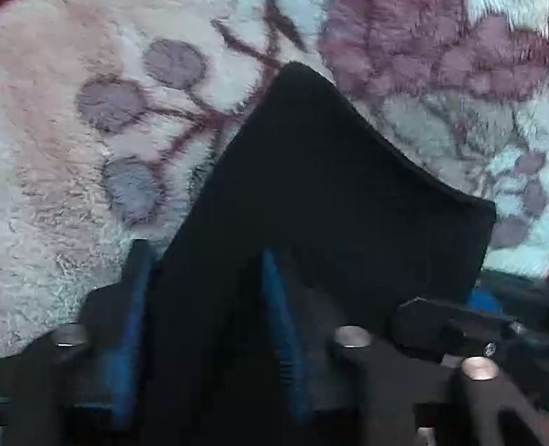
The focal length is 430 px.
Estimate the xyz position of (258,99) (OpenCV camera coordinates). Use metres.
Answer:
(-0.006, -0.048, 0.165)

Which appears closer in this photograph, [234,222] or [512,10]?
[234,222]

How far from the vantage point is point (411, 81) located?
19.7 cm

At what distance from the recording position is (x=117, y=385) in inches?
2.79

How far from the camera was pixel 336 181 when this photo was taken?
0.454ft

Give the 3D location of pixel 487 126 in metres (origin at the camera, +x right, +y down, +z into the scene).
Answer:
(0.113, -0.046, 0.204)

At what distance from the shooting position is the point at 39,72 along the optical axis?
4.63 inches

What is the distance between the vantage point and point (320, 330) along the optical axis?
3.54 inches

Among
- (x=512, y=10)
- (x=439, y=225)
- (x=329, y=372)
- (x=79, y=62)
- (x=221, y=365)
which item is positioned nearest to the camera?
(x=329, y=372)

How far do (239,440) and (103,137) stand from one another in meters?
0.097

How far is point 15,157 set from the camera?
0.347ft

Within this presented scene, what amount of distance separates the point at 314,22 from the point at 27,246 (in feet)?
0.520

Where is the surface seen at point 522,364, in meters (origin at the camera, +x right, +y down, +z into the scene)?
(0.084, 0.050, 0.122)

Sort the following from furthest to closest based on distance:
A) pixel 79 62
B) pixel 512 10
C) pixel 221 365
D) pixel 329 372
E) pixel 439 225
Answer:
pixel 512 10 > pixel 439 225 > pixel 79 62 > pixel 221 365 > pixel 329 372

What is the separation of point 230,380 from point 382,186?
0.273 feet

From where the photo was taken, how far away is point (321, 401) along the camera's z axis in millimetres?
73

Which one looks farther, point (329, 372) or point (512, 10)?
point (512, 10)

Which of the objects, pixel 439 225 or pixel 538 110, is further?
pixel 538 110

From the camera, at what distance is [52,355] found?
0.236ft

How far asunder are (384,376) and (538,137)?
0.639 ft

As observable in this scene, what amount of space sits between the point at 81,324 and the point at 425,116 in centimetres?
18.3

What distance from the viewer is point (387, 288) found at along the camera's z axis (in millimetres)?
145

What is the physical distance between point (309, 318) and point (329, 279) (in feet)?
0.126
